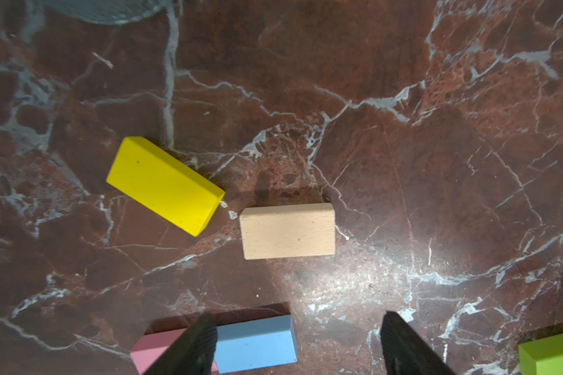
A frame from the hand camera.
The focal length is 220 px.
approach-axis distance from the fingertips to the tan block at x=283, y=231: 5.4 centimetres
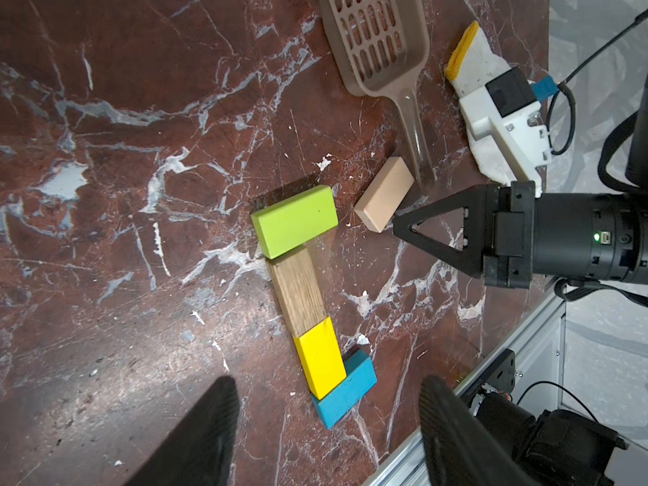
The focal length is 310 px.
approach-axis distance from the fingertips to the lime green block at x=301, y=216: 13.3 centimetres
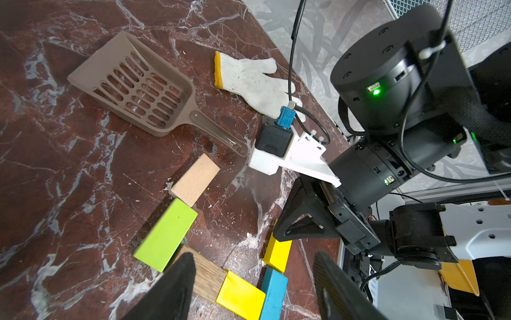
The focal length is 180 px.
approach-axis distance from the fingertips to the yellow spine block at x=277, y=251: 10.6 centimetres
